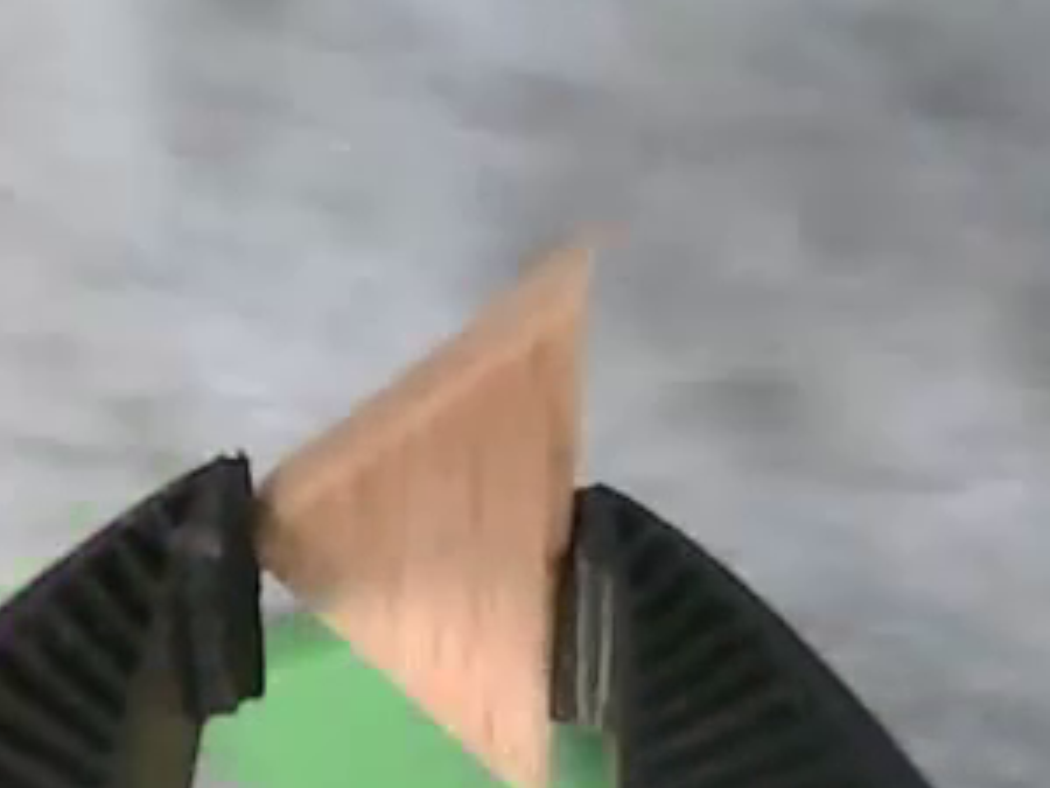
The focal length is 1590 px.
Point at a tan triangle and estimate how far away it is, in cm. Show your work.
Location: (372, 523)
Edge pixels: (263, 496), (569, 524)
Size in the image = sqrt((569 - 263)^2 + (524 - 496)^2) = 307 px
True size ≈ 2.3 cm
Distance from the camera = focal length * true size / size in the image = 1590 * 2.3 / 307 = 11.9 cm
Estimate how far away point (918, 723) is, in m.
0.175
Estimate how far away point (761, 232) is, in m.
0.144
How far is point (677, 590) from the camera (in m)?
0.110
